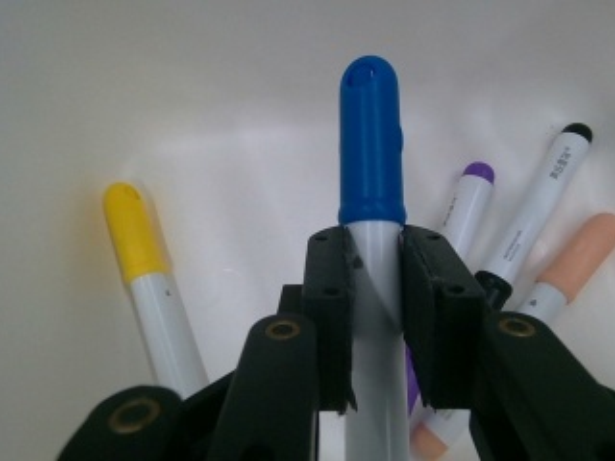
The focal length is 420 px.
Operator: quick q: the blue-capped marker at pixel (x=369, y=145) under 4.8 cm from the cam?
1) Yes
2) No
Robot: 2) No
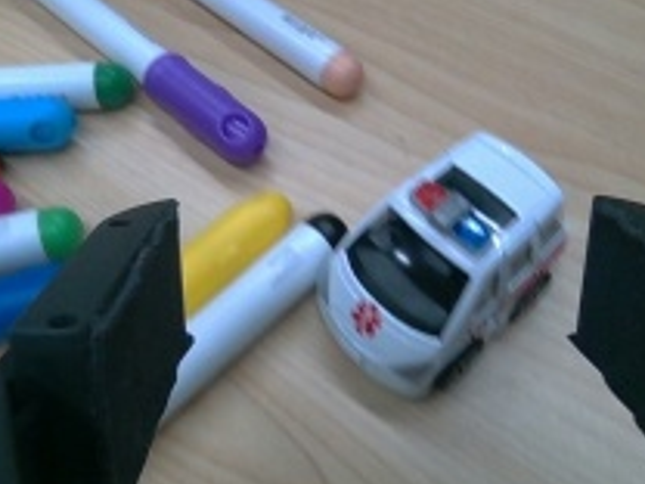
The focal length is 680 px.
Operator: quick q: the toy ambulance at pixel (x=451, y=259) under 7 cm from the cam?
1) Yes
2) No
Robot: 2) No
